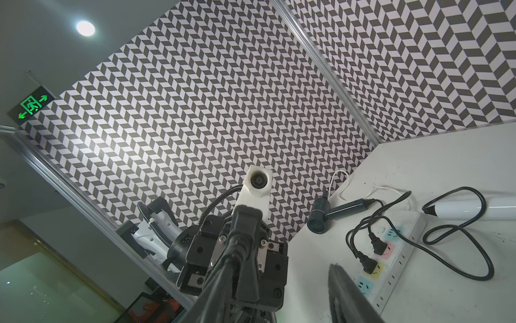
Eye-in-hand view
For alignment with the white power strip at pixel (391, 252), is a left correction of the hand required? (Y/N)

N

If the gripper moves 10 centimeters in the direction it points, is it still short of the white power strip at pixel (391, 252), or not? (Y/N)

Y

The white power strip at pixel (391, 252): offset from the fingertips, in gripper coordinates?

22.1 centimeters right / 19.6 centimeters down / 17.9 centimeters forward

